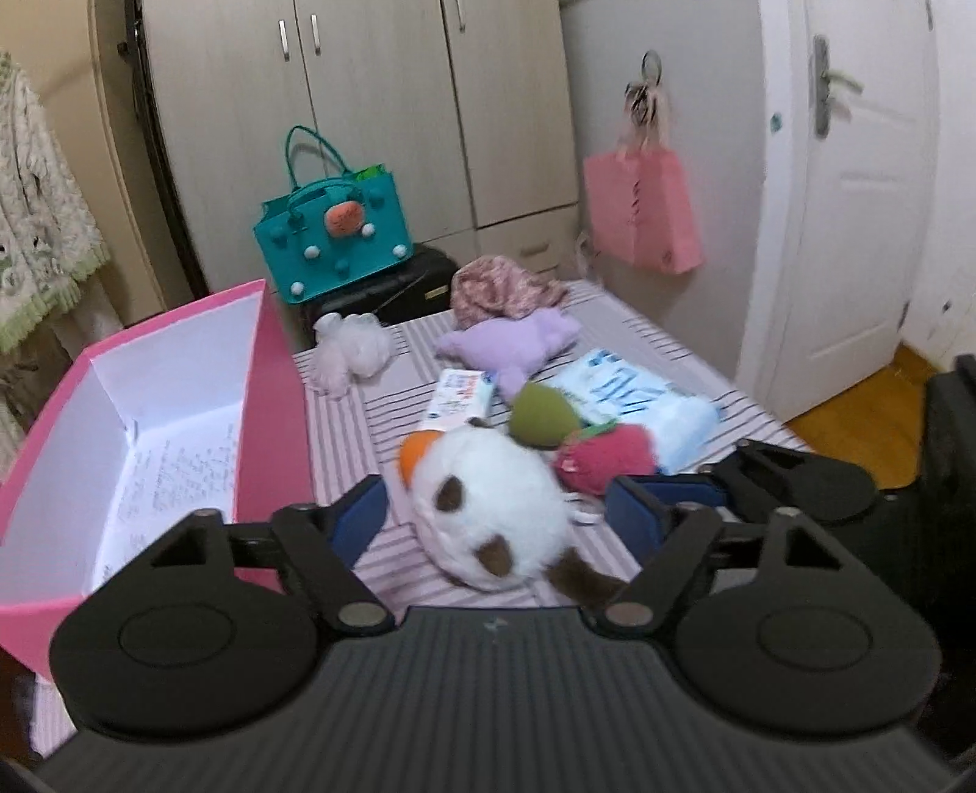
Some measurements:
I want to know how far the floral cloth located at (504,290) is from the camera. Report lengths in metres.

Roughly 0.37 m.

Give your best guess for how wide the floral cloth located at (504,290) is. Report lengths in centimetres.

I'd estimate 5 cm.

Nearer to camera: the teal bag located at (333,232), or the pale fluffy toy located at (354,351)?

It looks like the pale fluffy toy is nearer.

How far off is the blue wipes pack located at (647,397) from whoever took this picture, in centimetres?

That's 30 cm.

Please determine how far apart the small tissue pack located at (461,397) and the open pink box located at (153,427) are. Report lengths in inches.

Estimated: 12 in.

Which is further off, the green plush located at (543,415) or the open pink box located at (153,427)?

The open pink box sits farther back.

